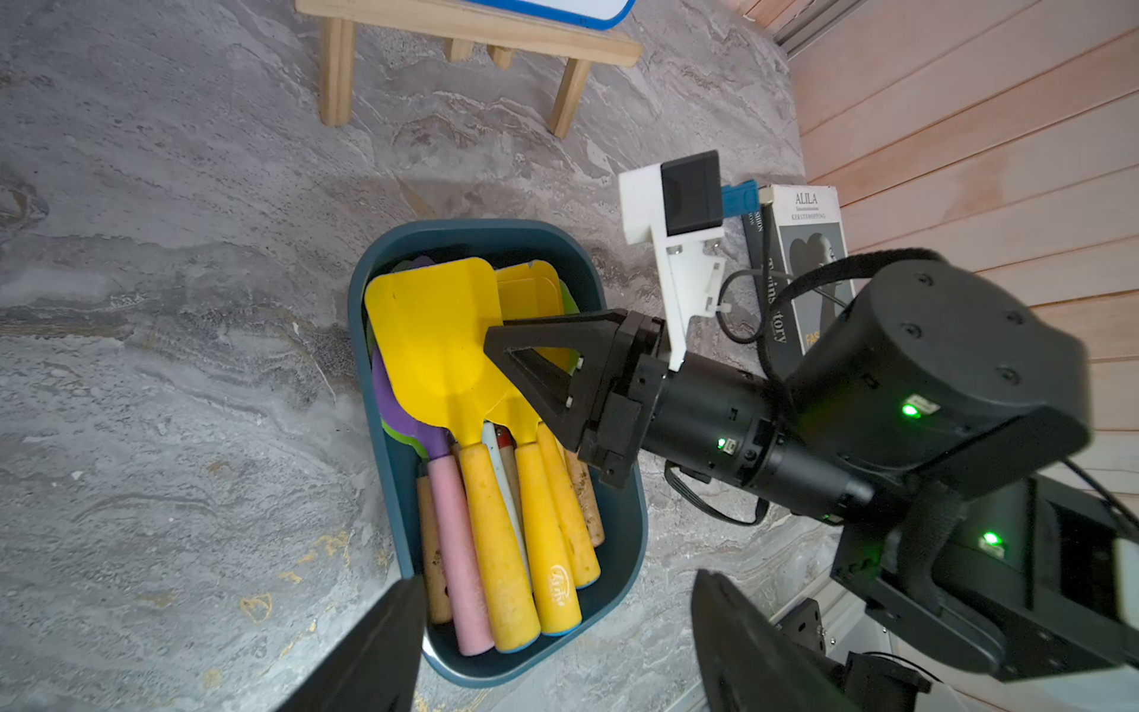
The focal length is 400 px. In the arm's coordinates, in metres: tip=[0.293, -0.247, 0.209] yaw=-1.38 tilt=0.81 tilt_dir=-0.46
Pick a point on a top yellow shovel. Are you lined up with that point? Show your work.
Top yellow shovel: pixel (432, 333)
Going straight down, the gripper lands at: (398, 490)
Offset right in the picture ~ 0.002 m
Offset up in the picture ~ 0.084 m
Picture right, in the arm's axes = (cos(yaw), sin(yaw)) = (cos(-1.38), sin(-1.38)) = (0.190, -0.982)
Picture up, in the arm's axes = (-sin(yaw), cos(yaw)) = (0.982, 0.190)
Move = offset right * picture right + offset up * picture up = 0.002 * (0.190, -0.982) + 0.084 * (0.982, 0.190) = (0.083, 0.014) m
Goal = tip + move = (0.293, -0.247) + (0.083, 0.014) = (0.376, -0.233) m
Distance to move = sqrt(0.083**2 + 0.014**2) = 0.084 m
Lined up (within 0.02 m)? 0.084 >= 0.02, so no
